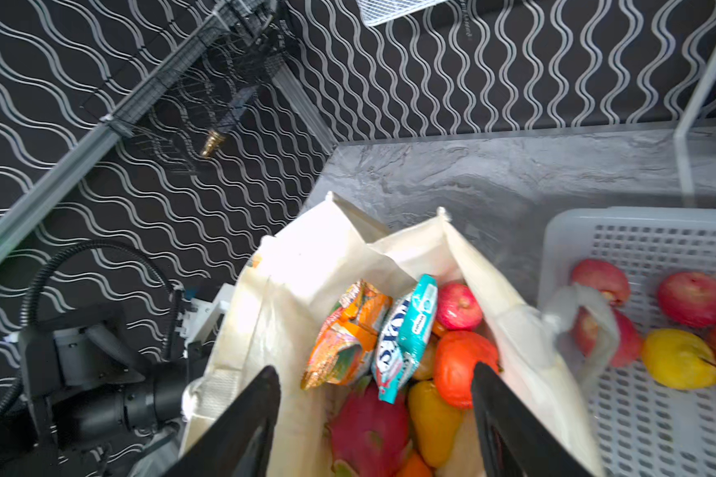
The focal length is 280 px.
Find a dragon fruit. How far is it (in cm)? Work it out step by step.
Position in the image: (366, 432)
Edge pixels: (329, 429), (408, 429)
Apparent span = 408 - 329 = 79 px
True span ≈ 9.0 cm
Depth = focal length × true span / apparent span = 280 × 9.0 / 79 = 31.9 cm
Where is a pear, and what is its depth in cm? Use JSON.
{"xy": [430, 418], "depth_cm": 31.9}
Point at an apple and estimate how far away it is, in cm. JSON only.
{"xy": [458, 305], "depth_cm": 33.9}
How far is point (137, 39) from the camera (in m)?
0.502
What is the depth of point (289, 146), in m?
0.808
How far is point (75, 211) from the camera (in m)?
0.457
